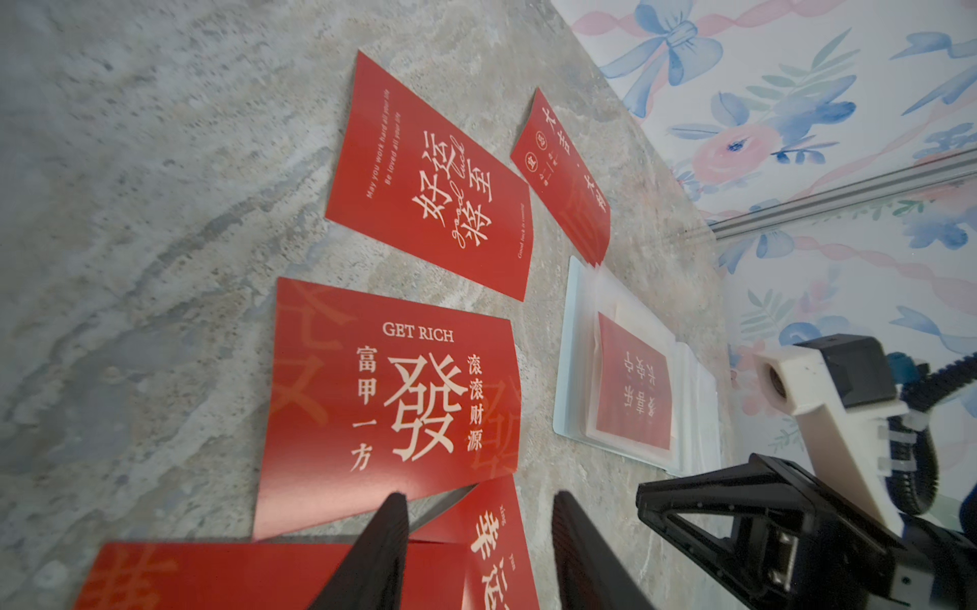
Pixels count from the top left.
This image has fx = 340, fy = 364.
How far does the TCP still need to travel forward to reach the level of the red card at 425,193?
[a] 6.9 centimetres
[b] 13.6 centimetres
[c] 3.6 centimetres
[b] 13.6 centimetres

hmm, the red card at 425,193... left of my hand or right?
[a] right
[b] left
[b] left

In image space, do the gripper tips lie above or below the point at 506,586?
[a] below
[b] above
[b] above

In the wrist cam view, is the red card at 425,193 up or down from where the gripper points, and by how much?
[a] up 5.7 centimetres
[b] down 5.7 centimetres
[a] up 5.7 centimetres

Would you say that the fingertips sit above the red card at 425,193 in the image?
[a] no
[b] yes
[a] no

